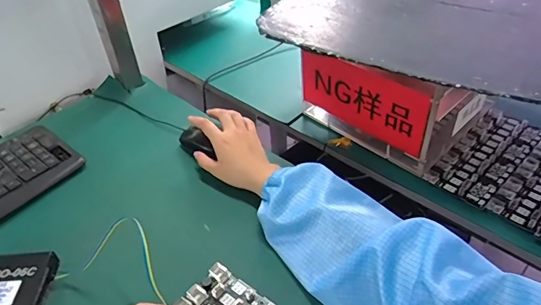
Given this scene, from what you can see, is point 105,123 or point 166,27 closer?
point 105,123

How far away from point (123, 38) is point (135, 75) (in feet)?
0.25

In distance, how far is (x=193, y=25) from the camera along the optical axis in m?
1.07

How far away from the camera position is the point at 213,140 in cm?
61.8

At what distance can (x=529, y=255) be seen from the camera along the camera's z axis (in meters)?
0.54

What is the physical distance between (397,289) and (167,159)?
1.344 feet

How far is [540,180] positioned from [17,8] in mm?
907

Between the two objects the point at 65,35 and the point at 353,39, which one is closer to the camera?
the point at 353,39

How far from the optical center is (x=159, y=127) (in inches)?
28.86

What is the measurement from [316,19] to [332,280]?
42.2 cm

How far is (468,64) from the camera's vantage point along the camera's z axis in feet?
1.86

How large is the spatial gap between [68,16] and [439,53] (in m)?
0.65

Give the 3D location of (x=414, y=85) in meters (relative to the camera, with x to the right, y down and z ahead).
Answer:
(0.194, -0.089, 0.562)

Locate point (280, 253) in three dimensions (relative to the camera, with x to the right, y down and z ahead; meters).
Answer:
(0.013, 0.125, 0.516)

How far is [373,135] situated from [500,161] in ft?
0.66

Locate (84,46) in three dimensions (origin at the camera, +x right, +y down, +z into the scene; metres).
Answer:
(-0.363, -0.208, 0.829)

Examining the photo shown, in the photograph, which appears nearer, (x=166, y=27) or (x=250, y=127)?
(x=250, y=127)

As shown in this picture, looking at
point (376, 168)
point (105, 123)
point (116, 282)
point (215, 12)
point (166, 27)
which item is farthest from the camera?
point (215, 12)

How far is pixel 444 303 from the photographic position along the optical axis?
0.34 metres

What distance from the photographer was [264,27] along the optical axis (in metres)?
0.67

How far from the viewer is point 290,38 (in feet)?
2.12

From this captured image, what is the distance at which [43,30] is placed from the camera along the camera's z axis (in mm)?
789

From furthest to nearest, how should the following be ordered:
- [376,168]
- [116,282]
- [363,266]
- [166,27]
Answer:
[166,27]
[376,168]
[116,282]
[363,266]
